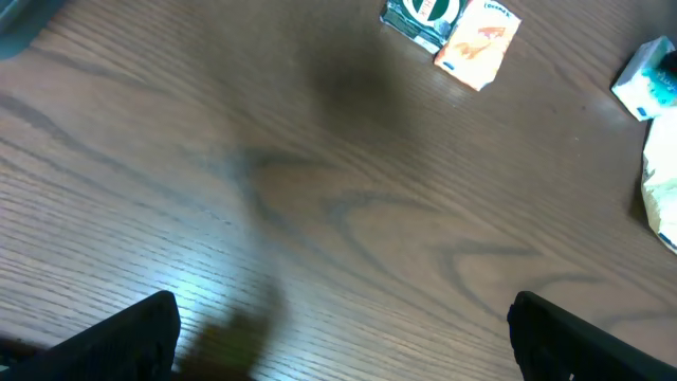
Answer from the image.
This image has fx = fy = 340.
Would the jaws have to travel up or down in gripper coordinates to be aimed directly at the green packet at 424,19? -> It's up in the gripper's frame.
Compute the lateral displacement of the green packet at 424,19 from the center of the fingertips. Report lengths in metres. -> Estimate: 0.072 metres right.
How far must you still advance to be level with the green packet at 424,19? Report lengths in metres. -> 0.254 metres ahead.
